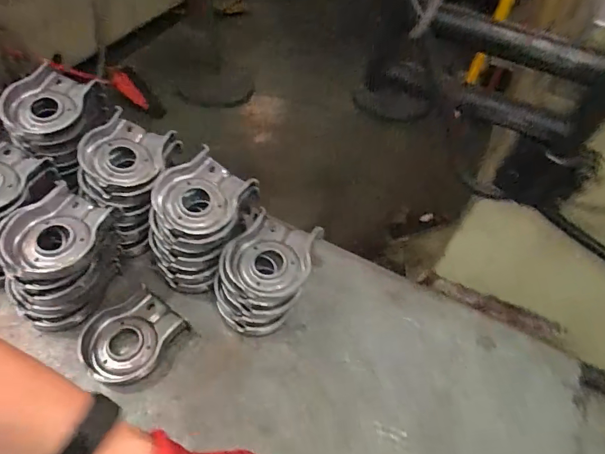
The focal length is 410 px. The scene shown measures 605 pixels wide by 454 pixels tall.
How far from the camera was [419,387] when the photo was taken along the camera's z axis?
50.7cm

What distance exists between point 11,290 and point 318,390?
393 millimetres

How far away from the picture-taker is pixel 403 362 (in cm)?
52.6

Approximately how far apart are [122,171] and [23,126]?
5.65 inches

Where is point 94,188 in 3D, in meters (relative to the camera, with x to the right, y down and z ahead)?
(-0.276, -0.051, 0.526)

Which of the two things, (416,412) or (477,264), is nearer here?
(416,412)

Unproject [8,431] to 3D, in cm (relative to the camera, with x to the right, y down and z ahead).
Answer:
(-17.8, 12.4, 22.6)

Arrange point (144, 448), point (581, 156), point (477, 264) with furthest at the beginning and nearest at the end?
point (477, 264) → point (581, 156) → point (144, 448)

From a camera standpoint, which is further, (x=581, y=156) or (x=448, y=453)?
(x=448, y=453)

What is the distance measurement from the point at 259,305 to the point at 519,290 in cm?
38.9

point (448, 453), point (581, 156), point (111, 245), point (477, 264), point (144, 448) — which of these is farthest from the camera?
point (477, 264)

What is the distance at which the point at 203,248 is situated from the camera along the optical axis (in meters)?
0.510

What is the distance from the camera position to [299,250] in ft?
1.774

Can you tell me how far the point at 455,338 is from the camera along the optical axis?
0.561 meters

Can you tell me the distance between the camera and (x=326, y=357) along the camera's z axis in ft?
1.716

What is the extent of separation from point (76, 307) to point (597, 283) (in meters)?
0.676

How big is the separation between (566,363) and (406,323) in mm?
204

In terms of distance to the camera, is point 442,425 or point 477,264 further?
point 477,264

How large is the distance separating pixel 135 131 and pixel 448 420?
0.576 metres

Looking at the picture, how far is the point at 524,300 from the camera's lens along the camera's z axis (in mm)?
619

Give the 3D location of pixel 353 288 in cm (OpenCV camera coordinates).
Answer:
(7.4, 9.1, 60.2)

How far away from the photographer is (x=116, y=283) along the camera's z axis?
0.561m

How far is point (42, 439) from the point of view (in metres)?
0.234
